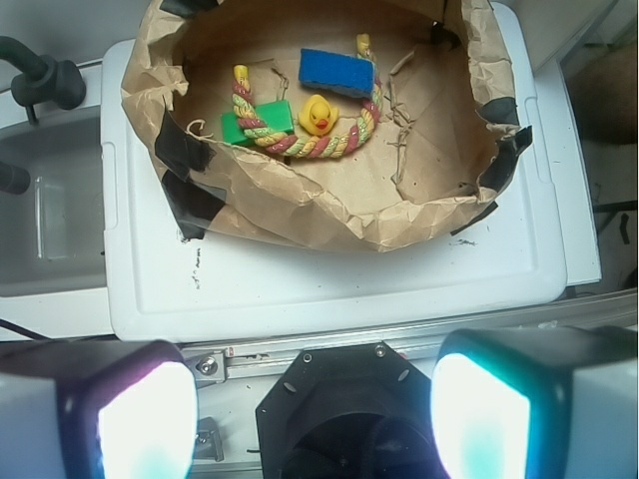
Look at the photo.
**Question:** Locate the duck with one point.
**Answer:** column 319, row 114

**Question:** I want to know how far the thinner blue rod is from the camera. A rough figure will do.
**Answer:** not in the image

